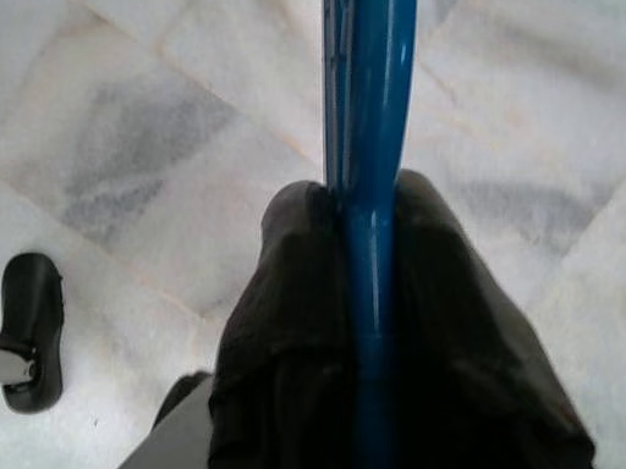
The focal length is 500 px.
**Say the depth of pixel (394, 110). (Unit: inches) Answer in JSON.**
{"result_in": 2.6}

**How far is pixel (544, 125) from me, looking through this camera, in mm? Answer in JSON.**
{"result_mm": 661}

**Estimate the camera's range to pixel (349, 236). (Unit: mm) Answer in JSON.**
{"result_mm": 71}

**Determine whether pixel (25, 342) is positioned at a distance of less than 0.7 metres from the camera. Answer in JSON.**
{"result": true}

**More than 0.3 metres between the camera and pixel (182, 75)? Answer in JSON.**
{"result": true}

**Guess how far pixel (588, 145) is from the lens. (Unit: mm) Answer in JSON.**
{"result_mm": 671}

